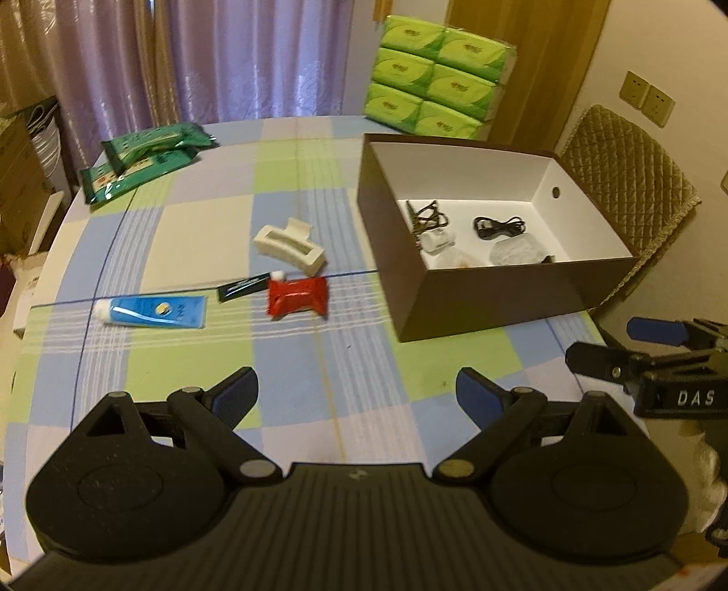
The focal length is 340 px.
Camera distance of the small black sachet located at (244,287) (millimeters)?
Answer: 382 mm
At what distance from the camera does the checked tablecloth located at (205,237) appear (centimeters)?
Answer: 42.8 cm
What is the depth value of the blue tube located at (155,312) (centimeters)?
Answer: 33.7 cm
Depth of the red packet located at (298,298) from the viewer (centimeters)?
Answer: 36.3 cm
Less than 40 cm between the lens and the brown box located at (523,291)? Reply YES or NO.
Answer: YES
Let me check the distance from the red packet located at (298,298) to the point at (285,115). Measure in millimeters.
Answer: 1368 mm
